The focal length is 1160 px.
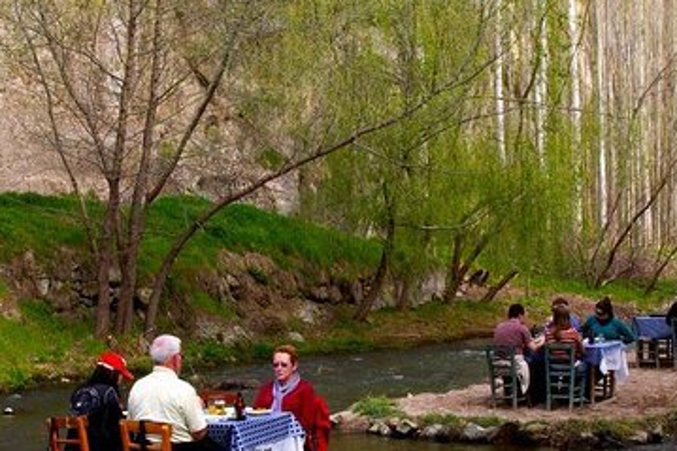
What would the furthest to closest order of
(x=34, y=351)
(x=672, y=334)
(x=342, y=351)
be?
(x=342, y=351) → (x=34, y=351) → (x=672, y=334)

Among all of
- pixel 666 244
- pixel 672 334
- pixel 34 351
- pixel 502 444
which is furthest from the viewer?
pixel 666 244

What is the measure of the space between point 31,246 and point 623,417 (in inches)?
609

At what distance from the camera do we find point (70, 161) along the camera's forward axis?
2791 cm

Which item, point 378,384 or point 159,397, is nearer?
point 159,397

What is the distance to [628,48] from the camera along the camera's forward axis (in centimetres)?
4075

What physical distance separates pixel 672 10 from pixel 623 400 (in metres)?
30.6

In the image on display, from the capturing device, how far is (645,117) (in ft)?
136

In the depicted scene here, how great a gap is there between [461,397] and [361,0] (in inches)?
488

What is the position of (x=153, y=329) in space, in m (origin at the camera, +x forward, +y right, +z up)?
(25.16, -4.01, -2.26)

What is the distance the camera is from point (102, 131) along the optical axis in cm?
2453

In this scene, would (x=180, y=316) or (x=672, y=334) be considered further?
(x=180, y=316)

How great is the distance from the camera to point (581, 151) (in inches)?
1263

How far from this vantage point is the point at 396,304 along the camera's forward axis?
3254 cm

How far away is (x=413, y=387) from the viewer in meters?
20.2

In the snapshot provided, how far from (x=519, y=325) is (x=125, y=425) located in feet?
26.4

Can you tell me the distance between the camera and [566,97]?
3278 centimetres

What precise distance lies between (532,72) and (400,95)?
5918 millimetres

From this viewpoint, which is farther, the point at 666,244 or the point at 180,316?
the point at 666,244

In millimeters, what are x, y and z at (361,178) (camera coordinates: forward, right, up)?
(29762, 582, 1201)

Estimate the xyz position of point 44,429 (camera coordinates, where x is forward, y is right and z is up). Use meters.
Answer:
(16.11, -4.10, -2.84)

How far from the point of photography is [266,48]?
84.0 feet

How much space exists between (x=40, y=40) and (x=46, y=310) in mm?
5604
